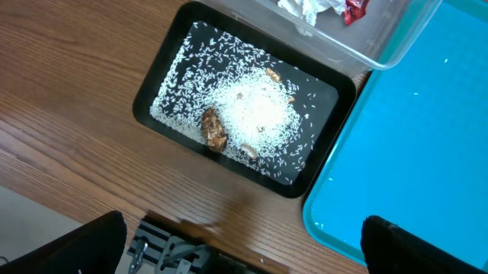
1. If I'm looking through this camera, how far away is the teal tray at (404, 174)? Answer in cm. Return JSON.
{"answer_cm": 37.0}
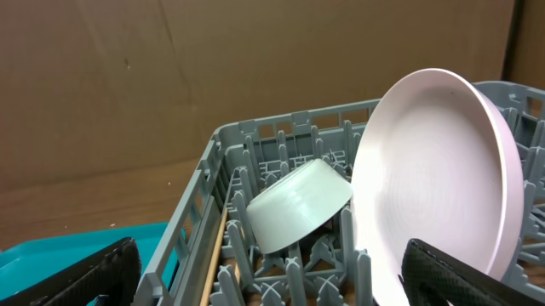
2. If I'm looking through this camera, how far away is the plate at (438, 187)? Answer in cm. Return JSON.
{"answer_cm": 21.0}
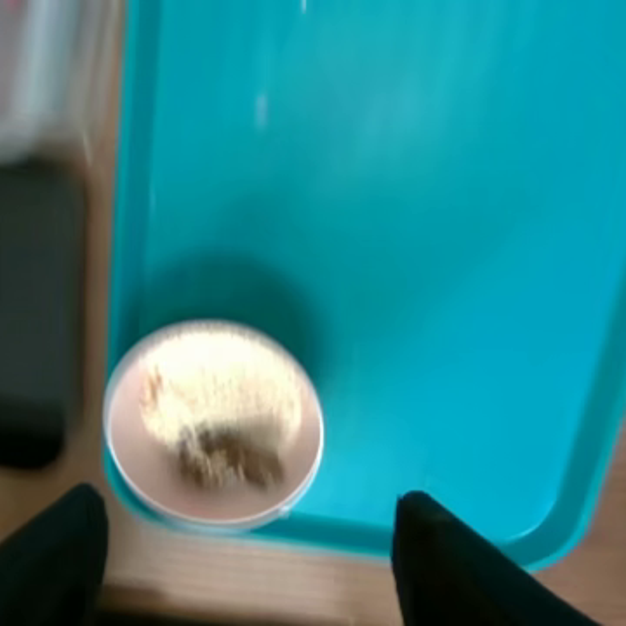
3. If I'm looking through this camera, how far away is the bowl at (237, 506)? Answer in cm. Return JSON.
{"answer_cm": 31.9}
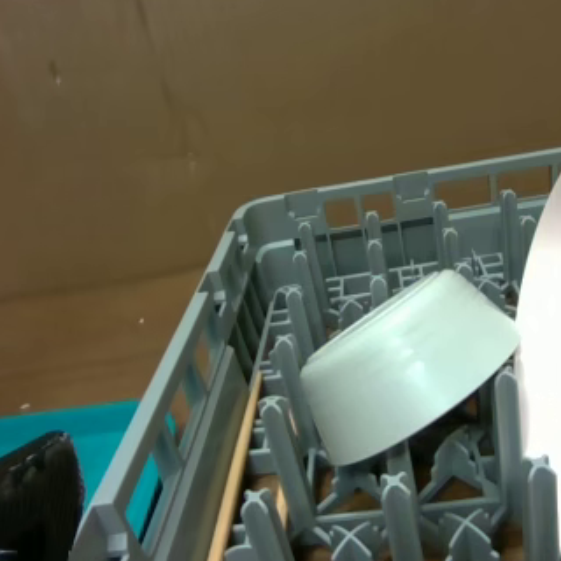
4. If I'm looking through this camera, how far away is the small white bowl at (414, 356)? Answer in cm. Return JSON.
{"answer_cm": 23.9}
